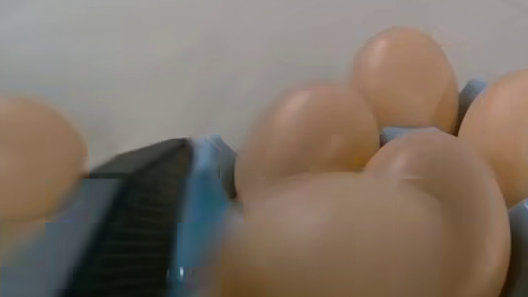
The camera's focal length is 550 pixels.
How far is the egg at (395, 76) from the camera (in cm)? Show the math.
Real span ≈ 4.0 cm
Opposite edges: (351, 74), (455, 81)
Span in the image = √((455 − 351)² + (81 − 74)²) = 104 px
Distance = focal length × real span / span in the image = 550 × 4.0 / 104 = 21.2 cm
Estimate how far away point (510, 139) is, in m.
0.174
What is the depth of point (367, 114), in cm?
17.3
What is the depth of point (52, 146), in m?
0.180
